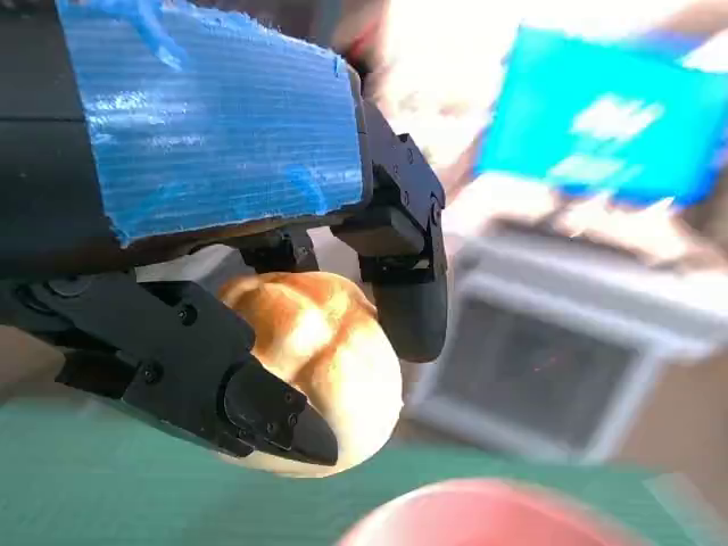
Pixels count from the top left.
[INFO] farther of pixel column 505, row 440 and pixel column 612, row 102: Pixel column 505, row 440
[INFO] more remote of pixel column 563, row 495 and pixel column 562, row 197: Pixel column 562, row 197
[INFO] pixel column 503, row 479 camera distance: 0.39 metres
